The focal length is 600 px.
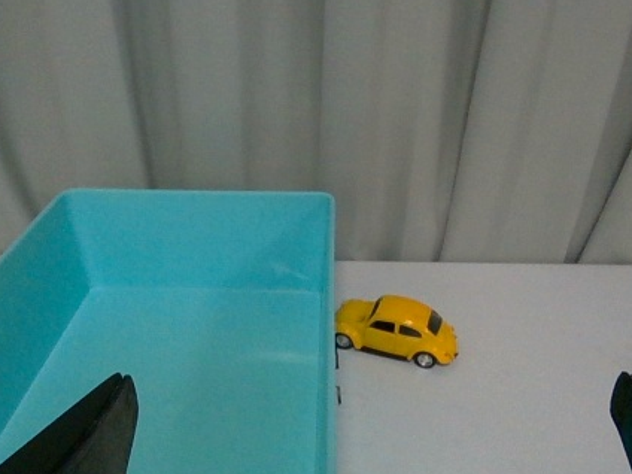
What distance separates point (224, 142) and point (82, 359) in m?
0.226

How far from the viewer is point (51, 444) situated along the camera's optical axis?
7.9 centimetres

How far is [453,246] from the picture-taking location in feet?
2.007

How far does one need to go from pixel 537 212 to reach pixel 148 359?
390mm

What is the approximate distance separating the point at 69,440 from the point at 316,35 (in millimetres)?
474

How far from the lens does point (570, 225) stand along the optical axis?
0.597 meters

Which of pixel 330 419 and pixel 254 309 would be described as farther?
pixel 254 309

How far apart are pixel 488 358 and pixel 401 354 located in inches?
3.04

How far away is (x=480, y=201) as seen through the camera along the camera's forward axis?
1.891 ft

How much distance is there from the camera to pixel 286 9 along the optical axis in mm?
496

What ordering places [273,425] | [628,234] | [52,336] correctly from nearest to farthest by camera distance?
[273,425] < [52,336] < [628,234]

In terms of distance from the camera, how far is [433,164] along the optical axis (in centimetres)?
56.2

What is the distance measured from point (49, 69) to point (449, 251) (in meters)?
0.415

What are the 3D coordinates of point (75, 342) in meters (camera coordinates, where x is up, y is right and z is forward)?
(-0.089, -0.204, 0.500)

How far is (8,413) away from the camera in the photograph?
0.419 metres

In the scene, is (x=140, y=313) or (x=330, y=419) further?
(x=140, y=313)

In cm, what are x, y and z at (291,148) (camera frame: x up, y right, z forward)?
(8.3, -2.3, 56.2)

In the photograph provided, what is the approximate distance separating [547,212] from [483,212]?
0.064 metres

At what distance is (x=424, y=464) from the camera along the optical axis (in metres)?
0.399

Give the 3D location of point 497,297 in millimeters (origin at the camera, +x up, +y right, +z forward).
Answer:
(-59, 176, 579)

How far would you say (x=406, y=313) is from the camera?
1.562 feet

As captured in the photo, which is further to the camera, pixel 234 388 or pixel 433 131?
pixel 433 131

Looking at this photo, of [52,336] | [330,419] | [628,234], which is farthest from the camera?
[628,234]
